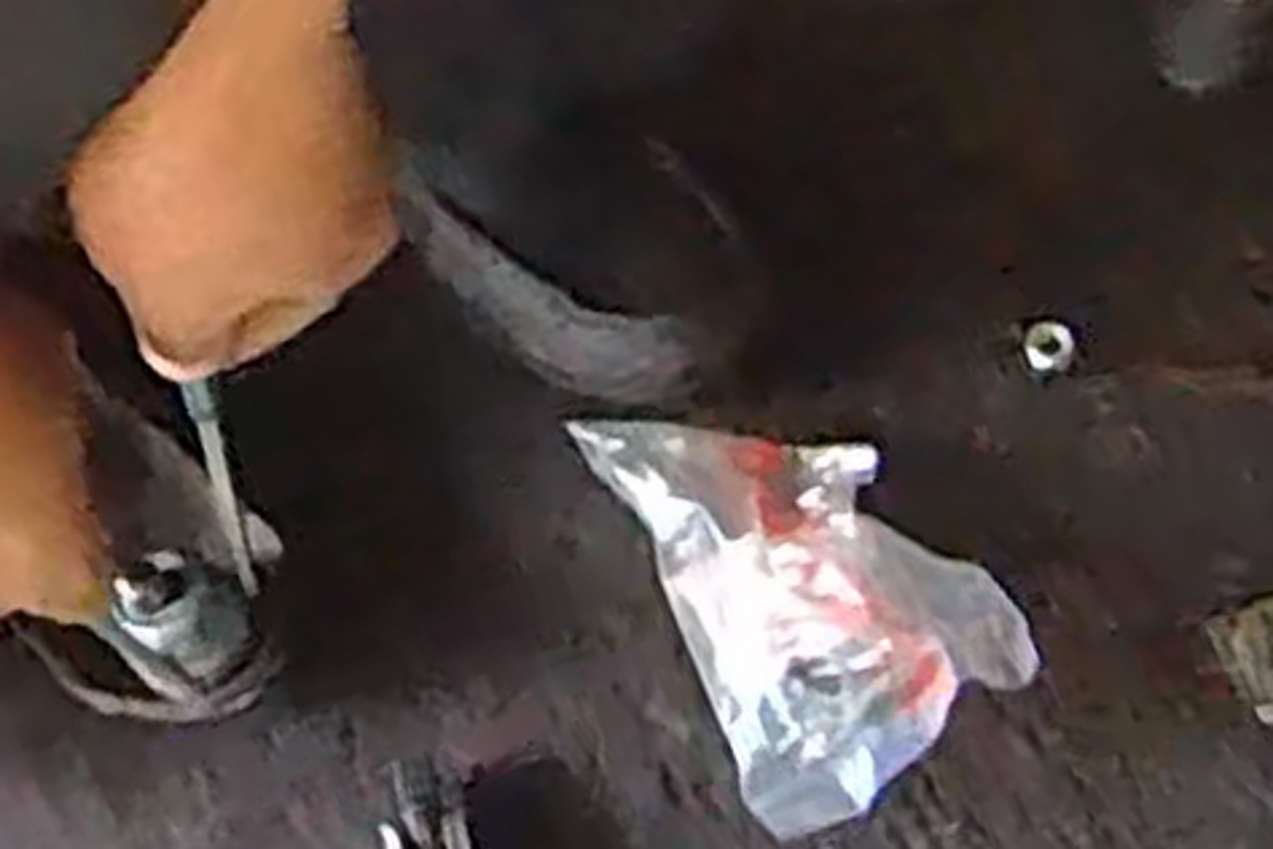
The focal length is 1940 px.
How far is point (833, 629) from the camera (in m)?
0.642
